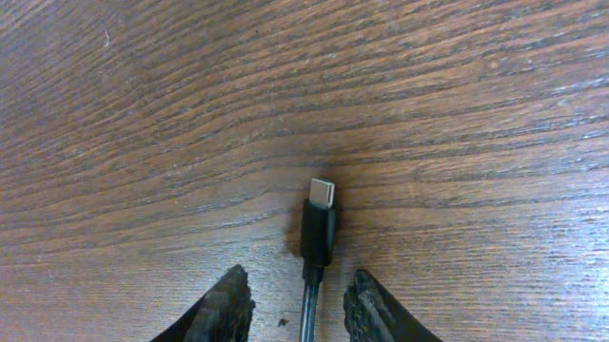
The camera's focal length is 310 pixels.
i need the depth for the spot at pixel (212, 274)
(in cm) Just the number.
12.6
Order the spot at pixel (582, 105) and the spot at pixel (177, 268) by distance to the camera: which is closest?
spot at pixel (582, 105)
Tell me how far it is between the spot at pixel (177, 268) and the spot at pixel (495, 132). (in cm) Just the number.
12.8
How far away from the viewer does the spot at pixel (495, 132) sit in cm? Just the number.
7.7
